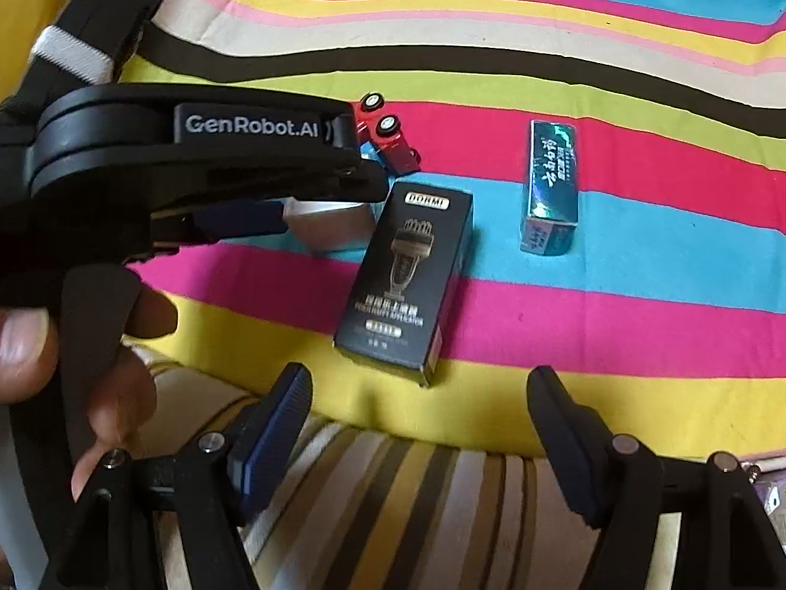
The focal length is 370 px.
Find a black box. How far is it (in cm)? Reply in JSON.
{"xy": [402, 292], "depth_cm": 14.7}
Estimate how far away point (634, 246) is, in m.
0.186
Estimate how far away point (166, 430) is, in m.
0.129
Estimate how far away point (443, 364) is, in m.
0.171
